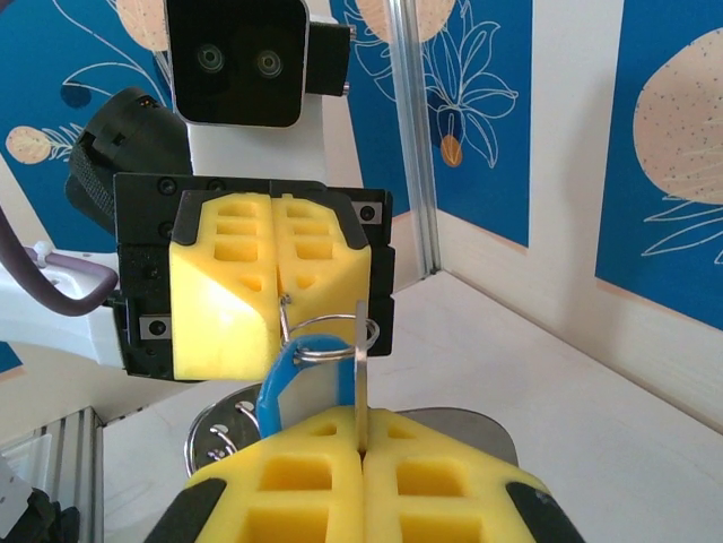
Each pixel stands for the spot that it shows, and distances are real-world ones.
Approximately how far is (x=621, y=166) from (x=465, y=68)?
301mm

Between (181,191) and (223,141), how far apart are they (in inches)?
1.00

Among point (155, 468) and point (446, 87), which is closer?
point (155, 468)

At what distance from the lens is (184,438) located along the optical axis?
67.8 centimetres

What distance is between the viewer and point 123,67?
620mm

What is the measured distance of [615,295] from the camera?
24.21 inches

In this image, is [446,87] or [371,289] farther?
[446,87]

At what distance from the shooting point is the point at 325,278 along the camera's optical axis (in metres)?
0.102

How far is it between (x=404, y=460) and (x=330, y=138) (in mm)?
783

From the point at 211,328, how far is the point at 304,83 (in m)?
0.092

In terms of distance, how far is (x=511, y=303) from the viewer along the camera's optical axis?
0.825 m

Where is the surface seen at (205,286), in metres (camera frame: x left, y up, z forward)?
(0.034, -0.003, 0.097)

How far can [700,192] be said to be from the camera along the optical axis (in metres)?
0.470

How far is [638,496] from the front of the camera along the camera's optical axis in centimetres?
48.7

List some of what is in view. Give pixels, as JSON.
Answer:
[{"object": "grey tag", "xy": [463, 423]}, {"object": "thin upright metal strip", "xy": [362, 361]}]

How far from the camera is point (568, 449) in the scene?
55.0cm

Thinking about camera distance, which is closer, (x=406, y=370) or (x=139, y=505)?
(x=139, y=505)

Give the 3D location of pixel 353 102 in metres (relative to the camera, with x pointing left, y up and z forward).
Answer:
(0.011, 0.305, 0.799)
